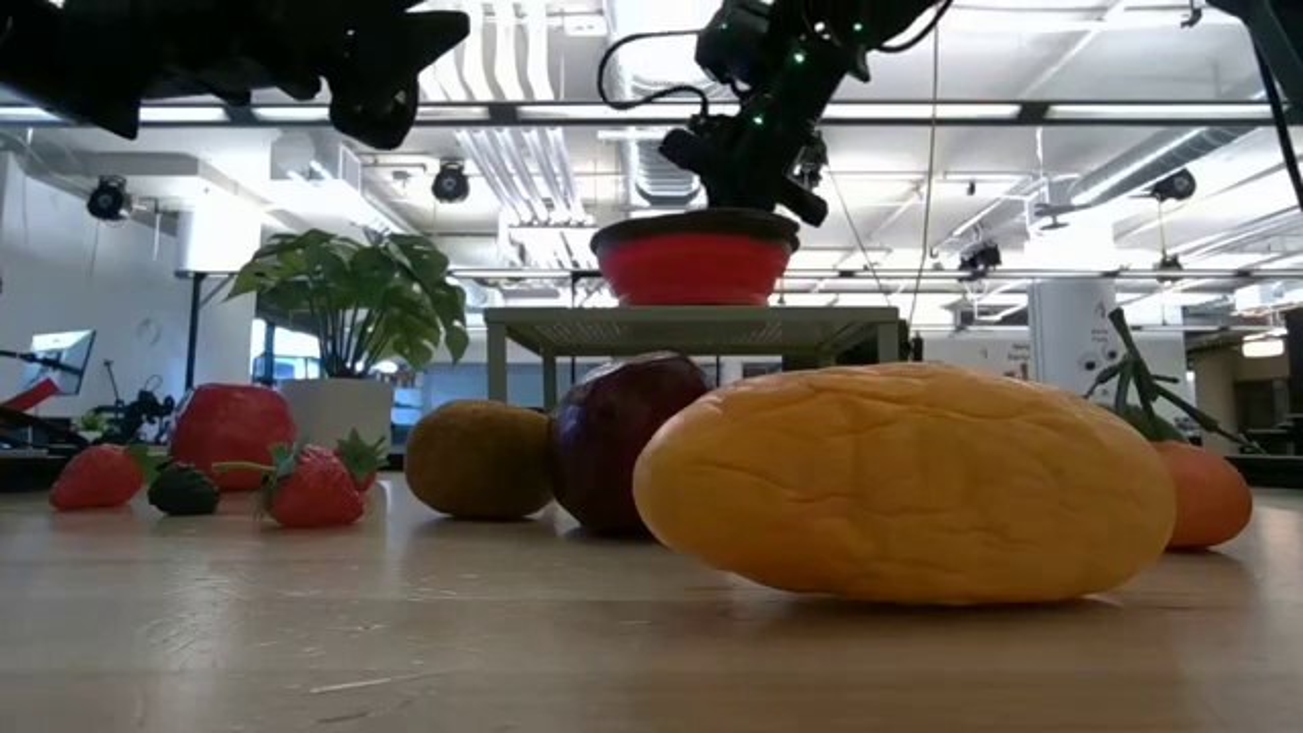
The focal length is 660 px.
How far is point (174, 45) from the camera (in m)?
0.330
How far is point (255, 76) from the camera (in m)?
0.345
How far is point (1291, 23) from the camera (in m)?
0.408
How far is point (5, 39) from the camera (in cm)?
34.6
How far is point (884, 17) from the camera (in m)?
0.546
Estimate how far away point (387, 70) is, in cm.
35.7
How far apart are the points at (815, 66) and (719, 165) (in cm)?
11.6
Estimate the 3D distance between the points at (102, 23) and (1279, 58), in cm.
68.9
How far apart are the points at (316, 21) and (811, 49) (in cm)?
38.6
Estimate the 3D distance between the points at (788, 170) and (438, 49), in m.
0.335
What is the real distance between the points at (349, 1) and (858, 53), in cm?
39.5
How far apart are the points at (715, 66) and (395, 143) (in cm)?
32.4
